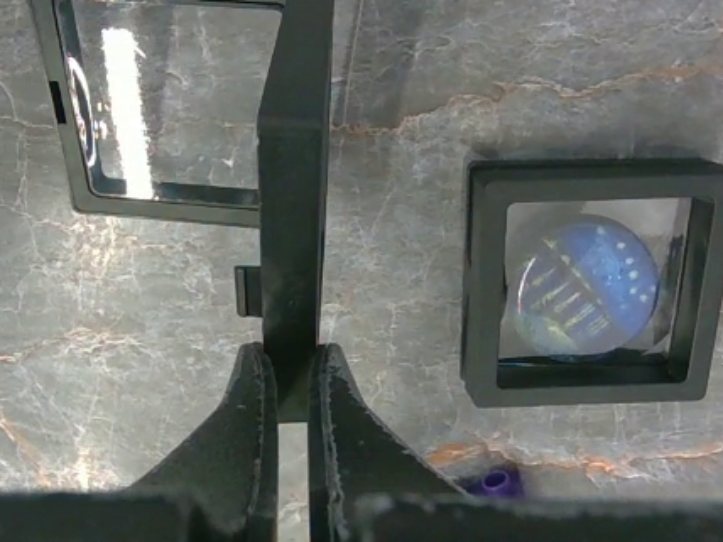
1. The spot at pixel (26, 92) vs the spot at pixel (652, 473): is the first one nearer the camera?
(A) No (B) Yes
B
2. In three-dimensional space, how far apart are the spot at pixel (718, 122) and the spot at pixel (652, 473)?
(A) 0.03 meters (B) 0.06 meters (C) 0.12 meters
C
3. Let me check the distance from the spot at pixel (387, 387) to the spot at pixel (217, 272).
(A) 0.03 meters (B) 0.07 meters (C) 0.01 meters (D) 0.02 meters
B
4. What distance is the spot at pixel (387, 387) from the camera at?
(A) 0.53 meters (B) 0.25 meters
B
